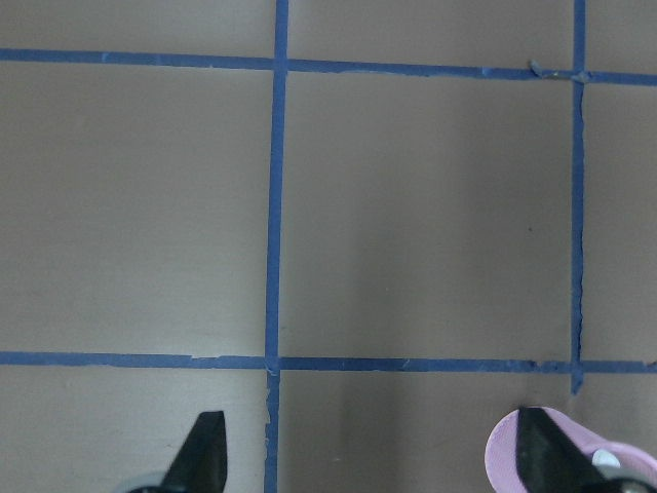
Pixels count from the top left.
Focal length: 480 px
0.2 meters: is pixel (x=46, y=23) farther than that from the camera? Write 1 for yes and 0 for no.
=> 1
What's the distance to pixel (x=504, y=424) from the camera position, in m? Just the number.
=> 0.370
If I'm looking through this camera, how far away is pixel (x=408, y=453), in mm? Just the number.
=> 374
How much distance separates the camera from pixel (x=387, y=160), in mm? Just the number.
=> 385
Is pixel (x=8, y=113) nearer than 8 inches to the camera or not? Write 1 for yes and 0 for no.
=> 0
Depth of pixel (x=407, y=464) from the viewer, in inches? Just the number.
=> 14.7
